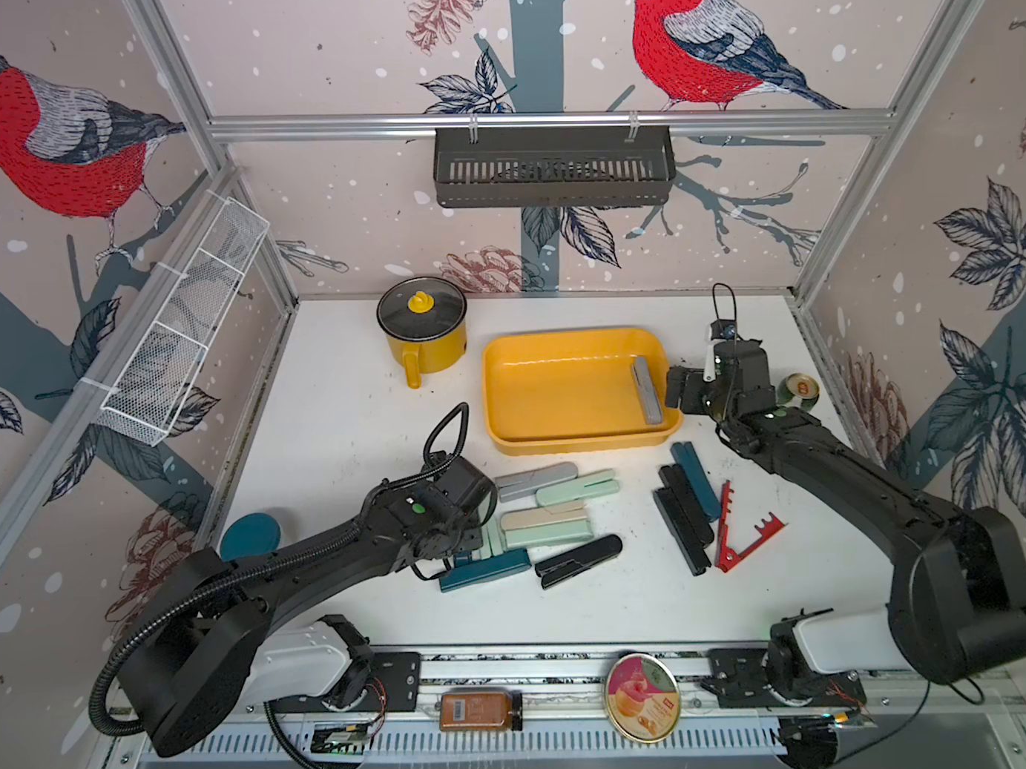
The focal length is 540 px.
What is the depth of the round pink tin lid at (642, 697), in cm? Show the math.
Actual size ≈ 9.7 cm
Edge pixels: (604, 697), (679, 697)
Apparent size = 679 − 604 = 75 px
Distance from the camera = focal length × actual size ÷ apparent size = 540 × 9.7 ÷ 75 = 69.8 cm
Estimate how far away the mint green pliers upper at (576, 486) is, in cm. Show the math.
Actual size ≈ 14.8 cm
Edge pixels: (534, 495), (618, 478)
Apparent size = √((618 − 534)² + (495 − 478)²) = 86 px
Distance from the camera = focal length × actual size ÷ apparent size = 540 × 14.8 ÷ 86 = 92.9 cm
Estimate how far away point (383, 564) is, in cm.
56.5
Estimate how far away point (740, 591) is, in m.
0.832
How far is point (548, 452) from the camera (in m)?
0.968
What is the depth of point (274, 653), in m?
0.525
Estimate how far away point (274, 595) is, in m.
0.452
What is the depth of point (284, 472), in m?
0.963
